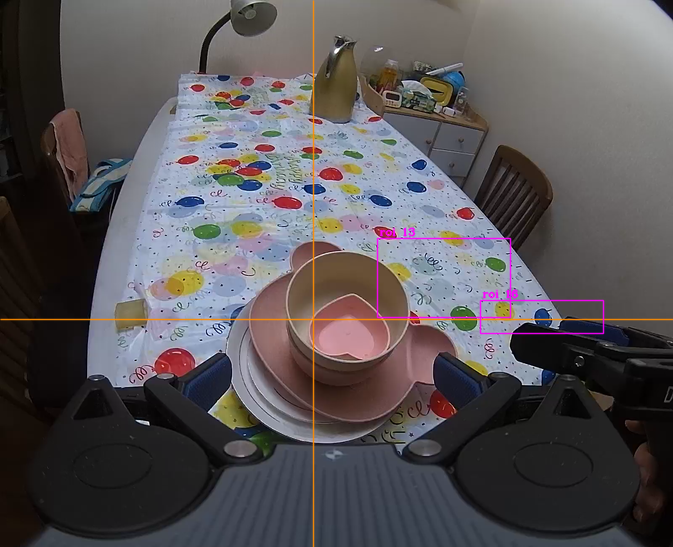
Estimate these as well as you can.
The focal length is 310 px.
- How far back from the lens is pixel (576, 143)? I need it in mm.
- 842 millimeters
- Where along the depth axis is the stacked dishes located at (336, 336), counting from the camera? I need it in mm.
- 296 millimeters
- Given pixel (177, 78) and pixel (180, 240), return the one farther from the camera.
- Pixel (177, 78)
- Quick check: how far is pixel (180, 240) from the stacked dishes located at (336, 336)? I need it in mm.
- 303 millimeters
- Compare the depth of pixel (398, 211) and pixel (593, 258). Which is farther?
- Pixel (593, 258)
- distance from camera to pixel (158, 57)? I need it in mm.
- 843 millimeters
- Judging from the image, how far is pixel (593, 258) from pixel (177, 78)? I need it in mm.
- 1742 millimeters
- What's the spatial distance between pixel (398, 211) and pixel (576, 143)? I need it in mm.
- 913 millimeters
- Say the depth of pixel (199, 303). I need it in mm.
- 378 millimeters
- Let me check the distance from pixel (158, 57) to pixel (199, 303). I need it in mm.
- 1117 millimeters
